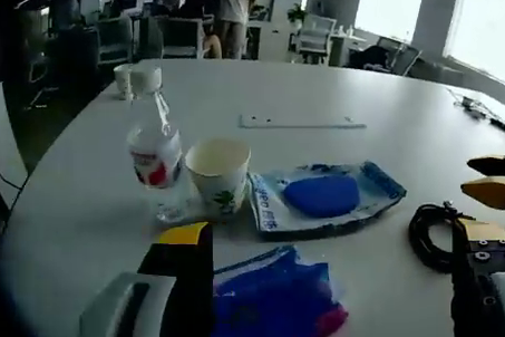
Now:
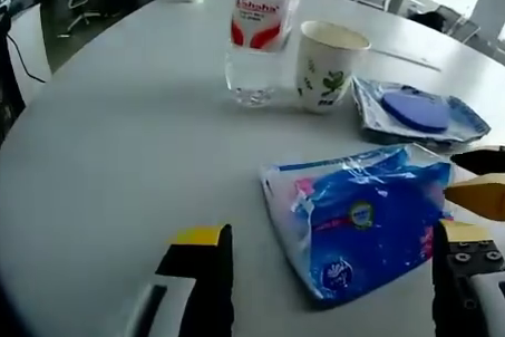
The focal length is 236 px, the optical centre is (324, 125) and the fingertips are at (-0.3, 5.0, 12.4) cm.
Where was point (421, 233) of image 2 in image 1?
[315, 320]
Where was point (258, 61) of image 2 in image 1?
[160, 193]
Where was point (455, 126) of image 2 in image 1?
[367, 198]
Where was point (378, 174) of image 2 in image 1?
[268, 278]
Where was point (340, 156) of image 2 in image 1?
[239, 261]
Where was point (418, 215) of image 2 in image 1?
[308, 307]
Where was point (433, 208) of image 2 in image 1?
[323, 299]
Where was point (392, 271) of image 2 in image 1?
out of view
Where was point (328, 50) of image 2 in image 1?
[206, 179]
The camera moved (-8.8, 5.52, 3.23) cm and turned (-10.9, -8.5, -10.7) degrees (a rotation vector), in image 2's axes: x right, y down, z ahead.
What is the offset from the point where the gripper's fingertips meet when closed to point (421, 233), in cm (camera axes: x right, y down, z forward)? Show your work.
Match in image 1: (315, 320)
Lens distortion: too large to triangulate
Depth by eye ≈ 15.2 cm
Right of the camera ≈ 7.2 cm
Down from the camera ≈ 8.0 cm
Offset = (right, down, depth) - fingertips = (7.2, 8.0, 15.2) - (-0.3, 5.0, 12.4) = (7.5, 3.0, 2.8) cm
If I closed now, would that point be between the fingertips? no
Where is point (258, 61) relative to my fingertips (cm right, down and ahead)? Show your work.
Match in image 1: (160, 193)
Lens distortion: too large to triangulate
Depth by eye ≈ 19.2 cm
Right of the camera ≈ -5.7 cm
Down from the camera ≈ -5.5 cm
Offset = (right, down, depth) - fingertips = (-5.7, -5.5, 19.2) - (-0.3, 5.0, 12.4) = (-5.4, -10.5, 6.8) cm
If I closed now, would that point be between the fingertips? no
